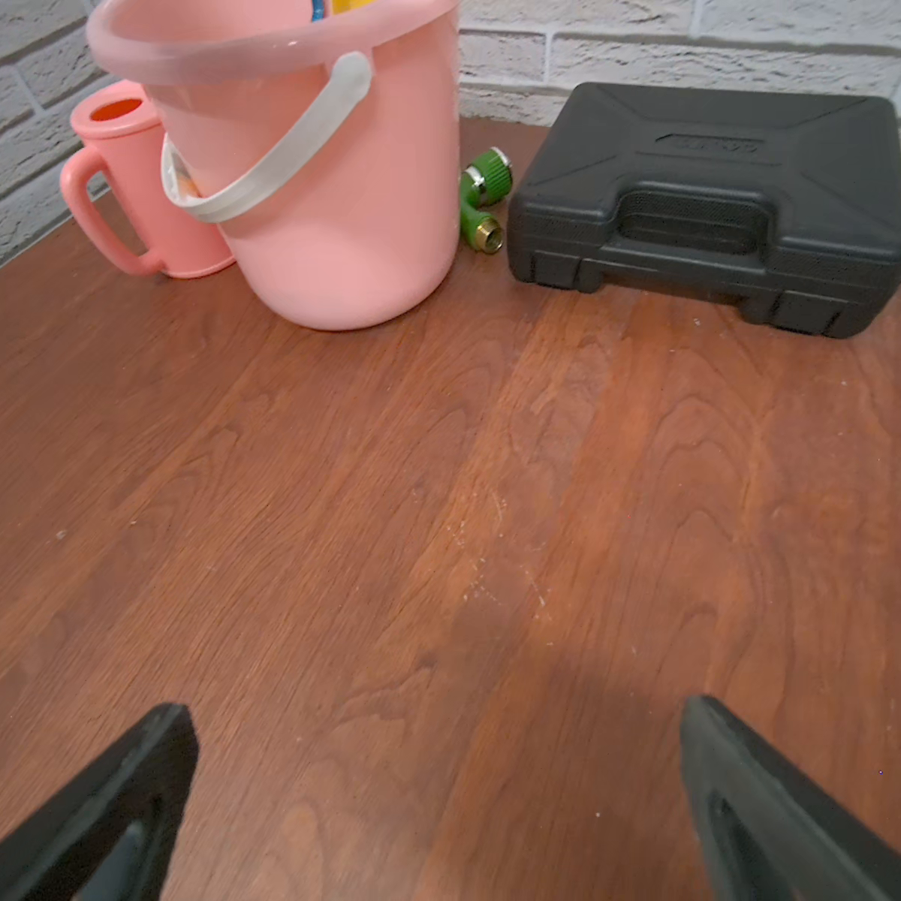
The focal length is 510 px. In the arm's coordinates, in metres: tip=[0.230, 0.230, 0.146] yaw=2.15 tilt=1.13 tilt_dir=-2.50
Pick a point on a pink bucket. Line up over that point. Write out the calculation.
Pink bucket: at (309, 114)
Where the gripper would land: (488, 804)
Error right in the image ≈ -0.065 m
Error up in the image ≈ 0.244 m
Image right, in the arm's axes = (cos(yaw), sin(yaw)) = (cos(2.15), sin(2.15)) = (-0.547, 0.837)
Image up, in the arm's axes = (-sin(yaw), cos(yaw)) = (-0.837, -0.547)
Move = error right × image right + error up × image up = -0.065 × (-0.547, 0.837) + 0.244 × (-0.837, -0.547) = (-0.169, -0.188) m
New position = tip + move = (0.230, 0.230) + (-0.169, -0.188) = (0.061, 0.042) m
Distance to move = √((-0.169)² + (-0.188)²) = 0.253 m
Lined up before moving (within 0.02 m)? 0.253 ≥ 0.02, so no
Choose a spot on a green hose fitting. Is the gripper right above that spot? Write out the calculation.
Green hose fitting: at (485, 182)
Where the gripper would land: (488, 804)
Error right in the image ≈ 0.017 m
Error up in the image ≈ 0.410 m
Image right, in the arm's axes = (cos(yaw), sin(yaw)) = (cos(2.15), sin(2.15)) = (-0.547, 0.837)
Image up, in the arm's axes = (-sin(yaw), cos(yaw)) = (-0.837, -0.547)
Move = error right × image right + error up × image up = 0.017 × (-0.547, 0.837) + 0.410 × (-0.837, -0.547) = (-0.352, -0.210) m
New position = tip + move = (0.230, 0.230) + (-0.352, -0.210) = (-0.122, 0.020) m
Distance to move = √((-0.352)² + (-0.210)²) = 0.410 m
Lined up (within 0.02 m)? 0.410 ≥ 0.02, so no
